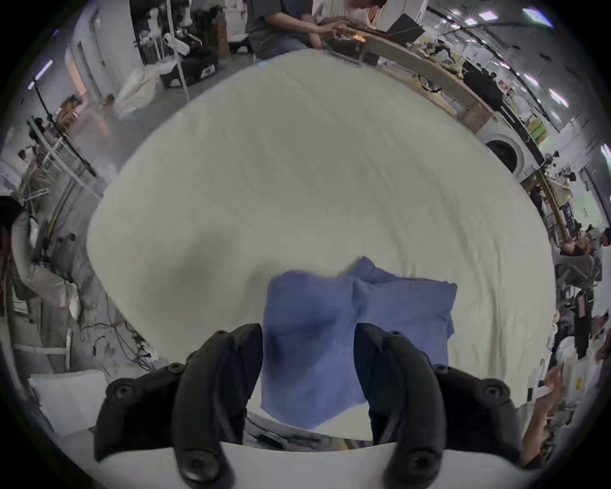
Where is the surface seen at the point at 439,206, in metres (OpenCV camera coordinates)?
(0.250, -0.072, 0.273)

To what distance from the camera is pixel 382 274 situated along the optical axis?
0.213m

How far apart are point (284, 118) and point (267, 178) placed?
14.8 centimetres

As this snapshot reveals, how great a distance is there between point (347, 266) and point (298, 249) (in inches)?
2.53

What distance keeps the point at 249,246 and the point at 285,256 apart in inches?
1.87

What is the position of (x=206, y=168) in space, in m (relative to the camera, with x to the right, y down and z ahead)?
(-0.153, -0.117, 0.236)

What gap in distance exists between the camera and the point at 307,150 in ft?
0.859

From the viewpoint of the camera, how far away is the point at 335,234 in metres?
0.229

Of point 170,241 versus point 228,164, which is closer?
point 170,241

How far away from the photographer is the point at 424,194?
0.274m

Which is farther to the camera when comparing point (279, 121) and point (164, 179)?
point (279, 121)

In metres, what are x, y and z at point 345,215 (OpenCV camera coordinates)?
(0.054, -0.041, 0.238)

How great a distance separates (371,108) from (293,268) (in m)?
0.420

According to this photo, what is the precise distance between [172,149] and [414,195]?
439 millimetres

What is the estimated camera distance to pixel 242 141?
0.834 ft

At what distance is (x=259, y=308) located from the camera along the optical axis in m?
0.199

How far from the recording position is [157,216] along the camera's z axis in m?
0.208

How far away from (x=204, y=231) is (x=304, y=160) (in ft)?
0.574

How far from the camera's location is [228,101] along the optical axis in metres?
0.287

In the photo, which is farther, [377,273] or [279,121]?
[279,121]

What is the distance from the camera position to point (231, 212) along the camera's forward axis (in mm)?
223

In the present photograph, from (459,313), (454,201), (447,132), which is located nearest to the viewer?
(459,313)

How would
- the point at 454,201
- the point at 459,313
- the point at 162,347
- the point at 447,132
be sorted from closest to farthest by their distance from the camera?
1. the point at 162,347
2. the point at 459,313
3. the point at 454,201
4. the point at 447,132
